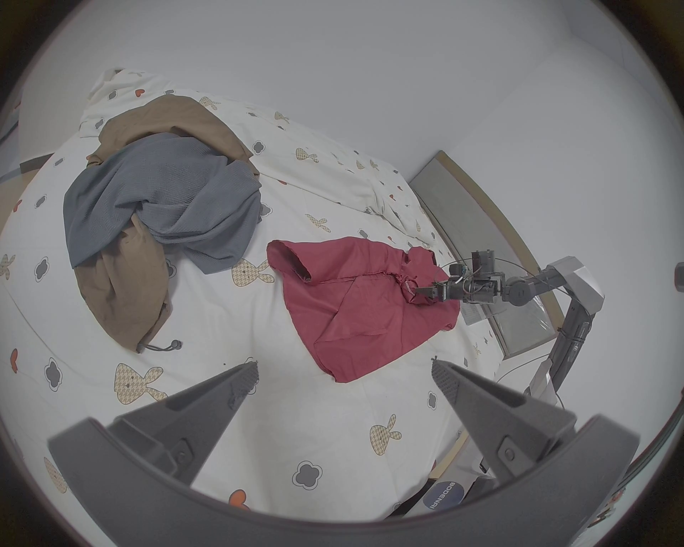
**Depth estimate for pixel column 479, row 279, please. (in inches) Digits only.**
14.6

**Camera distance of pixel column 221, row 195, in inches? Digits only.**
9.2

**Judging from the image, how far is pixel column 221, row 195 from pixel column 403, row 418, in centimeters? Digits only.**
53.3

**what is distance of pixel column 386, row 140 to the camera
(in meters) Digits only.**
1.017

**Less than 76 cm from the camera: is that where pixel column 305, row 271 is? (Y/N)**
Y

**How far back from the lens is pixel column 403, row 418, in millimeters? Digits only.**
319

